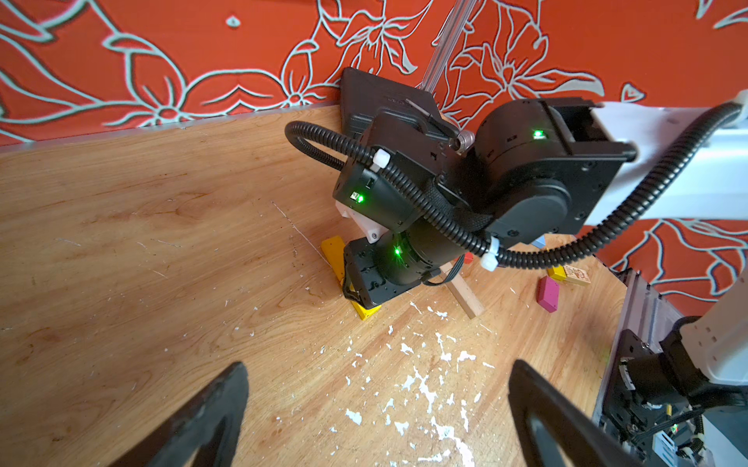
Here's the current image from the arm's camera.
Horizontally, the yellow block at (333, 245) is offset from the gripper to the left.
The depth at the yellow block at (333, 245) is 38 centimeters.
